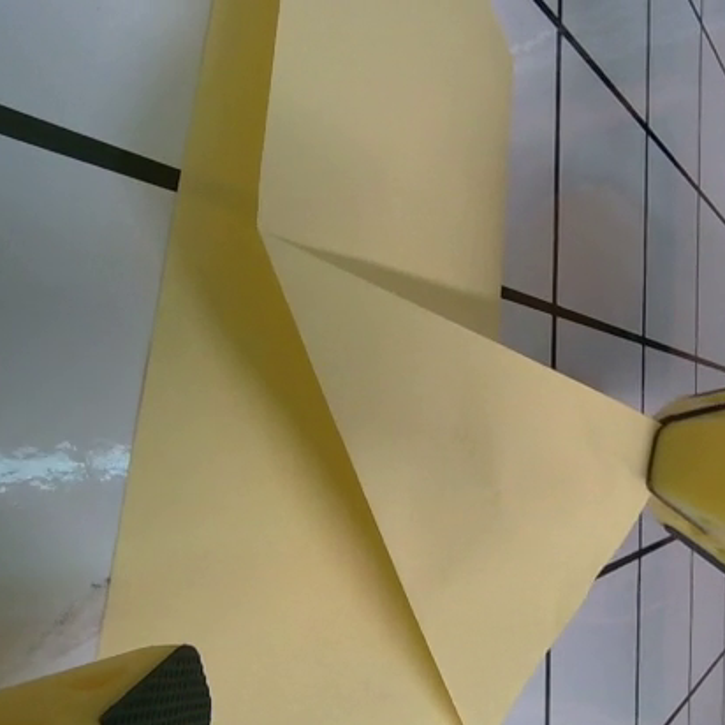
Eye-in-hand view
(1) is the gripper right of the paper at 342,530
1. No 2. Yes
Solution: 2
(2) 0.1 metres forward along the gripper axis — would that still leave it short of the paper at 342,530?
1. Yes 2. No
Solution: 2
